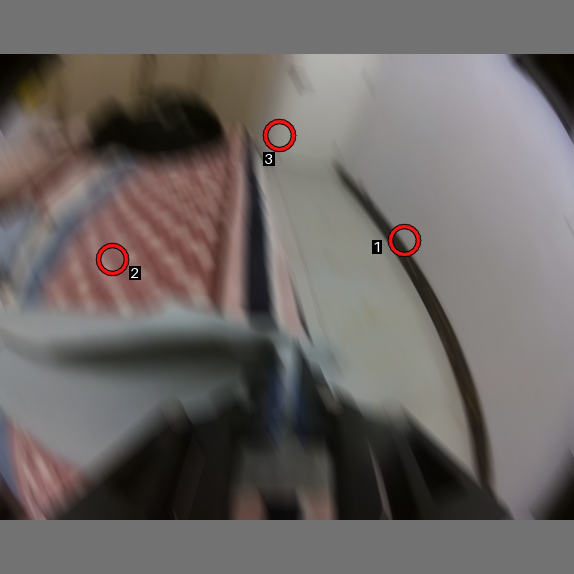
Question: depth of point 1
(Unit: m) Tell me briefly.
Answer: I'd say 1.40 m.

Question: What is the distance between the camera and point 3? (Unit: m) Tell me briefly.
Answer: It's roughly 1.84 m from the lens.

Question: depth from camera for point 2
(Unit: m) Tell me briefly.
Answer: About 0.24 m from the camera.

